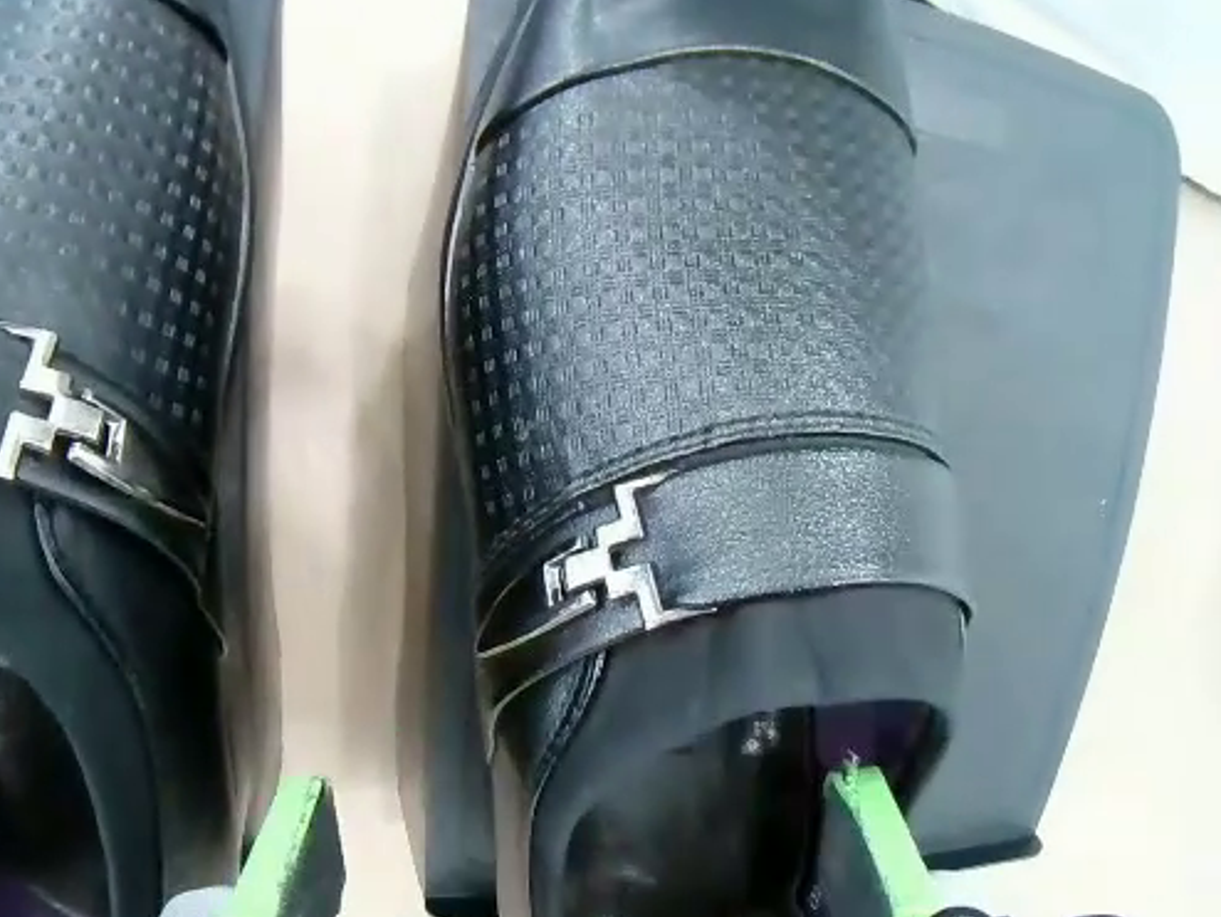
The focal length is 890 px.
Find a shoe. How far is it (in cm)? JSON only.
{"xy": [710, 483], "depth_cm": 13.0}
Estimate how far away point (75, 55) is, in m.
0.121
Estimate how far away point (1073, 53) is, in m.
0.325
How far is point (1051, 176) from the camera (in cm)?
20.1
